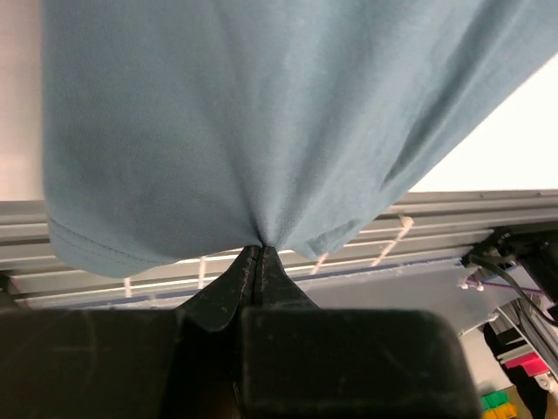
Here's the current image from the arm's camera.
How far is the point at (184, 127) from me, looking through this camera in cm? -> 13.7 cm
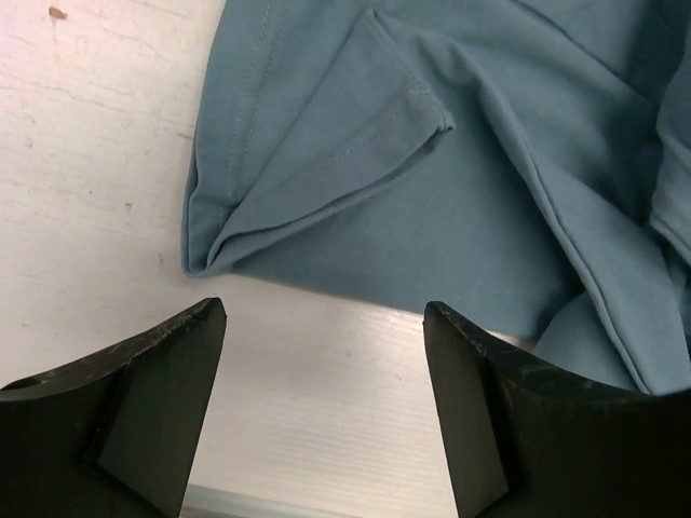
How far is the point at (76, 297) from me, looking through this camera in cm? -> 19.7 cm
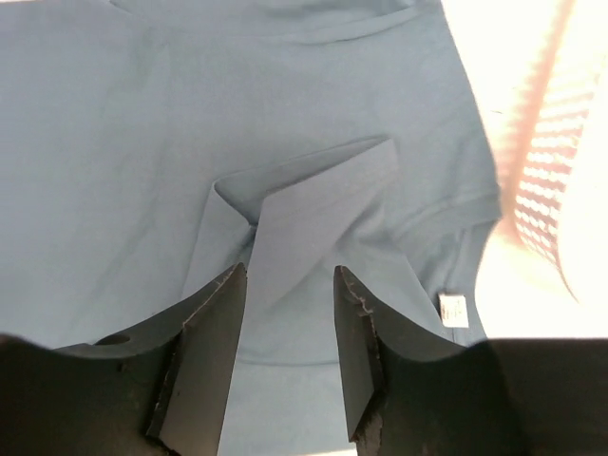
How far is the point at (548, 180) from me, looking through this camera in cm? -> 25.2 cm
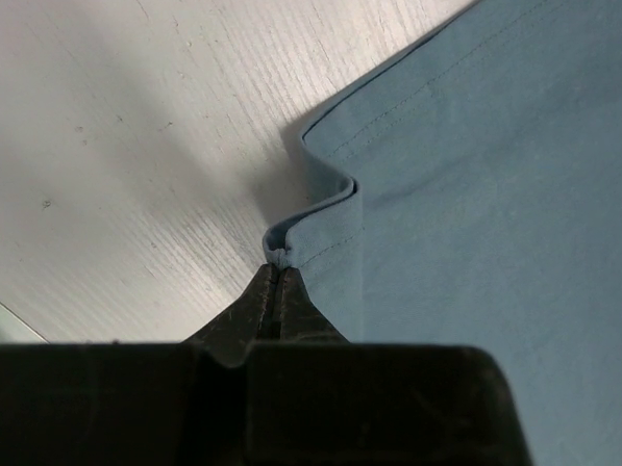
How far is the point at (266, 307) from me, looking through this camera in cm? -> 10.2 cm
